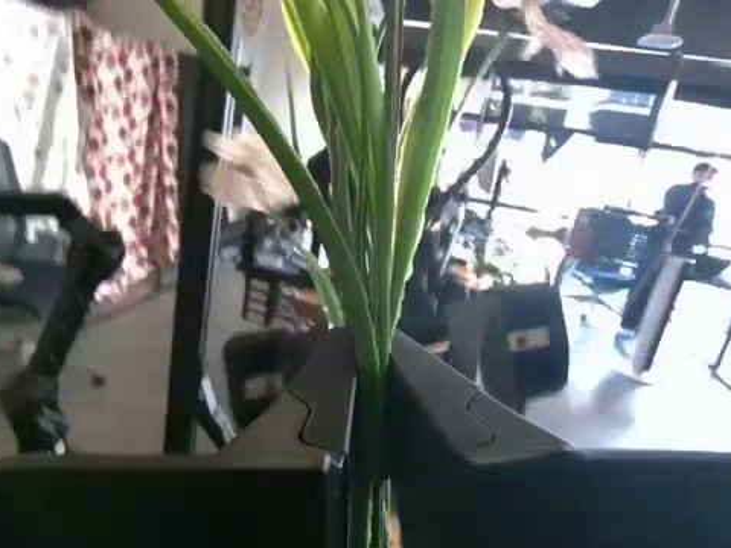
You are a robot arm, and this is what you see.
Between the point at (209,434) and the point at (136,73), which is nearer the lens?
The point at (209,434)
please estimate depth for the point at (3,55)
2.25 meters
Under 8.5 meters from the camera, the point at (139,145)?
Yes
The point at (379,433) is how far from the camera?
0.09 meters
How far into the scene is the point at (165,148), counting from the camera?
3.63 meters
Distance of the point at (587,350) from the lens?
3.87 meters
